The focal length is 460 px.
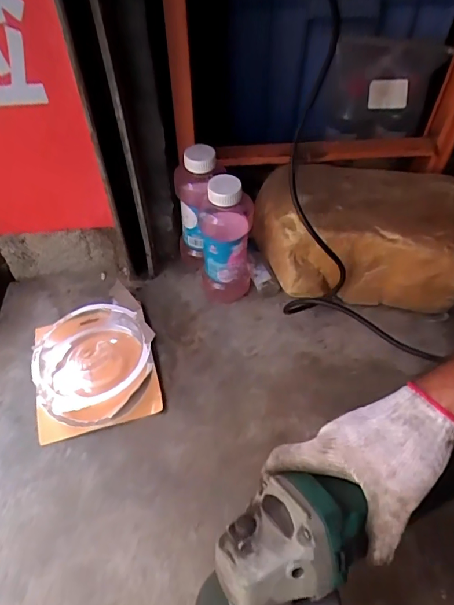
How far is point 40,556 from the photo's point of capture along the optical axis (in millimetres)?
479

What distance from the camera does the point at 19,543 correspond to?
1.600 ft

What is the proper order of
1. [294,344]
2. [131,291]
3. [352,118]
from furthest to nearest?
1. [352,118]
2. [131,291]
3. [294,344]

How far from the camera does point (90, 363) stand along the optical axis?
2.023 feet

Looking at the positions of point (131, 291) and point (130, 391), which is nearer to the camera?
point (130, 391)

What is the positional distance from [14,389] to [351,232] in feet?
1.598

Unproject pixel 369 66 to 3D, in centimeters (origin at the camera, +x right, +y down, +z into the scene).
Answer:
(22.2, -36.8, 71.4)

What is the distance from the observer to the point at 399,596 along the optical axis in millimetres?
450

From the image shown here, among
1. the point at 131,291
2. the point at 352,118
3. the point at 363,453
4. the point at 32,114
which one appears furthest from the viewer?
the point at 352,118

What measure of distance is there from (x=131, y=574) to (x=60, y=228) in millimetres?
471

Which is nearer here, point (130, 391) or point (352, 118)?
point (130, 391)

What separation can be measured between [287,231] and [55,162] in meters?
0.308

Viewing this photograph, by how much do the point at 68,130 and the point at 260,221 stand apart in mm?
290

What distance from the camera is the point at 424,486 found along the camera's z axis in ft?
1.035

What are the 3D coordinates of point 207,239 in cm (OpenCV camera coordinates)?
(-2.6, -8.3, 60.4)

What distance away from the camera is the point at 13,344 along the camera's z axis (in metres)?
0.660

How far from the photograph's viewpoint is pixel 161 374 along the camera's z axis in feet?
2.019

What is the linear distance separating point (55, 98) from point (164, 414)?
386 mm

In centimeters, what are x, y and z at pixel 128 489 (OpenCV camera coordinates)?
(-11.3, 21.4, 52.7)

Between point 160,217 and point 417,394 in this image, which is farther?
point 160,217

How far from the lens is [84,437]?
565 millimetres

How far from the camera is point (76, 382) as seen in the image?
598 mm

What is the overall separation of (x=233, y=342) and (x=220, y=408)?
108mm
